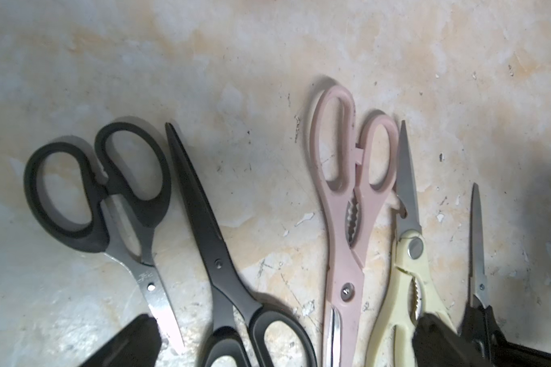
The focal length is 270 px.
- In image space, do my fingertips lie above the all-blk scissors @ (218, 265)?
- No.
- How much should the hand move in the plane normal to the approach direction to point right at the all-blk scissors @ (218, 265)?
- Left by 4.1 centimetres / down by 2.0 centimetres.
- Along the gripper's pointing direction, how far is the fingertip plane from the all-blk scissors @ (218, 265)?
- About 4.8 centimetres.
